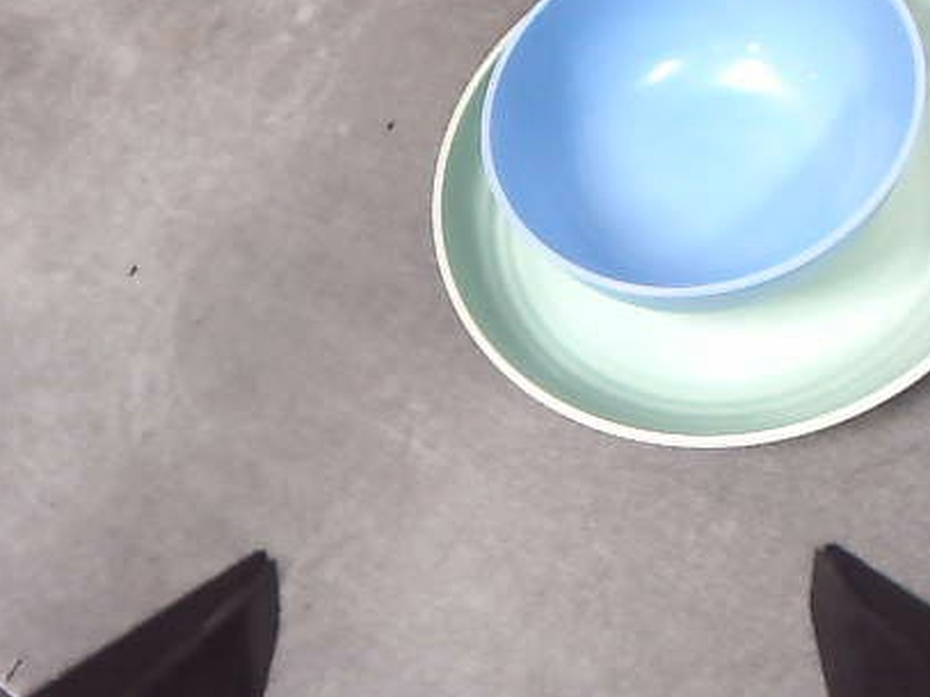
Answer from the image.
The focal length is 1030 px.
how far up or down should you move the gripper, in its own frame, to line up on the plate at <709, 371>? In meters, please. It's 0.062 meters down in the gripper's frame.
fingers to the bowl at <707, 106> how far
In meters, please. About 0.295 meters from the bowl at <707, 106>.
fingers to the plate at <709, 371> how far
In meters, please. About 0.225 meters from the plate at <709, 371>.
